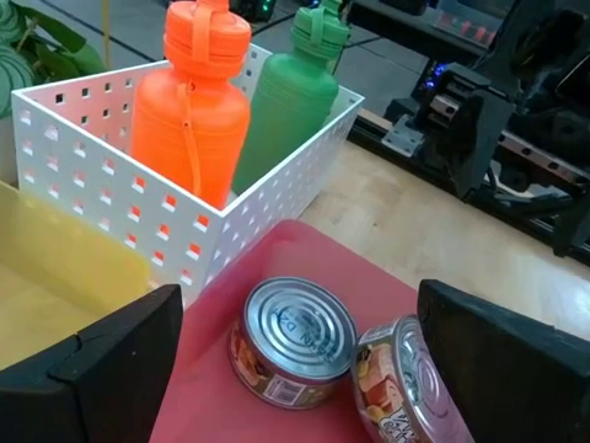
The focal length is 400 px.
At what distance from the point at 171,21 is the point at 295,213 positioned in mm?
204

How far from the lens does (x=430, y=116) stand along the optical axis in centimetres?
32.2

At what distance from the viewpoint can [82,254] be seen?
236 mm

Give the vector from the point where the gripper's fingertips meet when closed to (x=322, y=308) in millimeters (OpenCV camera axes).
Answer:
(17, 39, 162)

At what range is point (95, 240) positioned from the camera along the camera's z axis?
0.749 feet

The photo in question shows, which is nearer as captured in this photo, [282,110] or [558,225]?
[558,225]

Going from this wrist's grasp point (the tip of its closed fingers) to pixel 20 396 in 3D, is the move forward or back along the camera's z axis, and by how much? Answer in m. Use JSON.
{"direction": "back", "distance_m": 0.066}

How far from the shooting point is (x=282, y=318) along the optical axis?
0.832ft

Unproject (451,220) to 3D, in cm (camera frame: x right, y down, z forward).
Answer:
(20.6, -0.1, 54.3)

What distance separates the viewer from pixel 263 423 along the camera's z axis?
0.24 metres

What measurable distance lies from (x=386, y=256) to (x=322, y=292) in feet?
0.55

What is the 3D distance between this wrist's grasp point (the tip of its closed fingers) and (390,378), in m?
0.15

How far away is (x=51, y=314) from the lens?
241 mm

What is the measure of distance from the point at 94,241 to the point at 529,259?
0.52 meters

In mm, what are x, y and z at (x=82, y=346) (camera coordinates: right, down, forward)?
(-37, 22, 66)

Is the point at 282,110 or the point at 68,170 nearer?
the point at 68,170

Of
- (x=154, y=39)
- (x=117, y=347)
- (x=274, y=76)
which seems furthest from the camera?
(x=154, y=39)

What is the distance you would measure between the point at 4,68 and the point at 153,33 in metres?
3.46

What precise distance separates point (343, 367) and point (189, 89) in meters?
0.19

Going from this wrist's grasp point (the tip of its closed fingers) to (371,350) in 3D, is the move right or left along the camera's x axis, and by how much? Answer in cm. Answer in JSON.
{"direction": "right", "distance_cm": 4.5}

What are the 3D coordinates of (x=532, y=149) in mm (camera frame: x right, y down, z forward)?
(166, -50, 291)

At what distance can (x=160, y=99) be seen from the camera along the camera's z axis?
22.1 cm

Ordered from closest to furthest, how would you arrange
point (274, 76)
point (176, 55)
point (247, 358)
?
point (176, 55), point (247, 358), point (274, 76)

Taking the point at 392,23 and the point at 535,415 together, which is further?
the point at 392,23

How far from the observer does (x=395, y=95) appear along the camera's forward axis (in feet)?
11.47

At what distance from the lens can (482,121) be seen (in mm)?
270

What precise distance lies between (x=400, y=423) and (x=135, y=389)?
0.623 ft
